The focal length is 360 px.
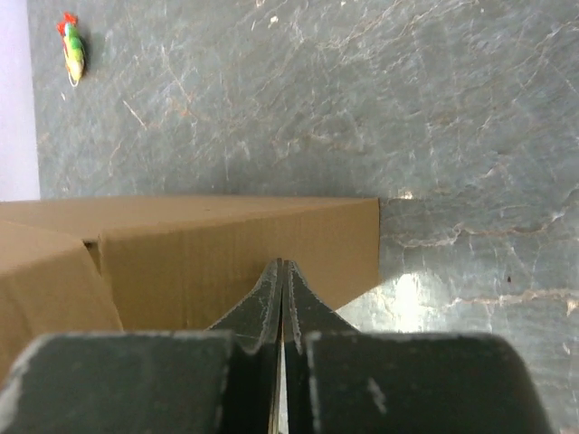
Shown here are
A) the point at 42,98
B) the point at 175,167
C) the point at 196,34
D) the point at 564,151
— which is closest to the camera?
the point at 564,151

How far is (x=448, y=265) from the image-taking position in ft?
0.694

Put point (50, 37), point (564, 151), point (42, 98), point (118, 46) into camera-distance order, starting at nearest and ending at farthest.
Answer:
point (564, 151), point (118, 46), point (50, 37), point (42, 98)

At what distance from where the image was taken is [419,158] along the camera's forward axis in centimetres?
21.8

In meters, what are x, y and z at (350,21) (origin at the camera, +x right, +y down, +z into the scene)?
(0.043, -0.135, 0.241)

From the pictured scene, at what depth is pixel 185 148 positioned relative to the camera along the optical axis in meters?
0.368

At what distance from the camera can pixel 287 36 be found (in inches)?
10.87

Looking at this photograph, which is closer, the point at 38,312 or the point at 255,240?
the point at 38,312

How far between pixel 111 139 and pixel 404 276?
419mm

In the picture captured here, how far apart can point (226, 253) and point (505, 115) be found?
6.51 inches

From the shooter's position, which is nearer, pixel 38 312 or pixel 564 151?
pixel 38 312

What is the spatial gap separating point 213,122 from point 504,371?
0.337 m

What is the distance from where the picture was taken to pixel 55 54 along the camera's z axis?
0.576 metres

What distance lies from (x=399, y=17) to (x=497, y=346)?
23.8 centimetres

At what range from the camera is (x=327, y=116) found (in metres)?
0.257

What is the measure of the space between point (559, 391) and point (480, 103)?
157 millimetres

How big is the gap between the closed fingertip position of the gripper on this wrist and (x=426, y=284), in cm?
11.6

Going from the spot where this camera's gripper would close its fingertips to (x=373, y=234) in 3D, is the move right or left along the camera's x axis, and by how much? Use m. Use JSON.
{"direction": "right", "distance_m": 0.057}

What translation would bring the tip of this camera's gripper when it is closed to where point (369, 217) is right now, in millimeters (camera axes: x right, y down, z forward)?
(54, -21, 75)

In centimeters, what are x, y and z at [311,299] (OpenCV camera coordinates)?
(0.7, 2.3, 9.9)

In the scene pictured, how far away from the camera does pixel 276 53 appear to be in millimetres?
284

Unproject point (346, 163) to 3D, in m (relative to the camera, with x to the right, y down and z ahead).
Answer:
(0.042, -0.039, 0.250)

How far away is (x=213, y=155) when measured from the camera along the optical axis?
1.120ft

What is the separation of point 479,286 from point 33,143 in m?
0.790

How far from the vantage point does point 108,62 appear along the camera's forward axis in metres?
0.463

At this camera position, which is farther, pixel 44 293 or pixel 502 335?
pixel 502 335

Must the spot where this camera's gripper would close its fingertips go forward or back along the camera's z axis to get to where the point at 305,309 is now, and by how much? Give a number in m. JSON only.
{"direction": "back", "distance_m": 0.058}
